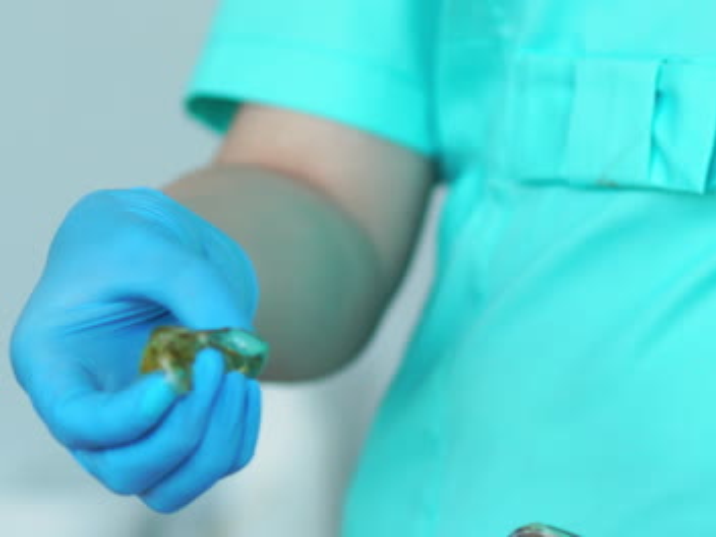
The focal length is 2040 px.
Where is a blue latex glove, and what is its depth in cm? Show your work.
Position in the image: (112, 332)
Edge pixels: (112, 194), (165, 511)
Size in the image = sqrt((165 - 112)^2 + (511 - 194)^2) = 321 px
Actual size: about 11.5 cm
Distance from the camera = focal length * actual size / size in the image = 2040 * 11.5 / 321 = 73.1 cm
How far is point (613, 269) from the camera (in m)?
0.83
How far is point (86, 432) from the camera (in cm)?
68.9
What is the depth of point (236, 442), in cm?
72.9
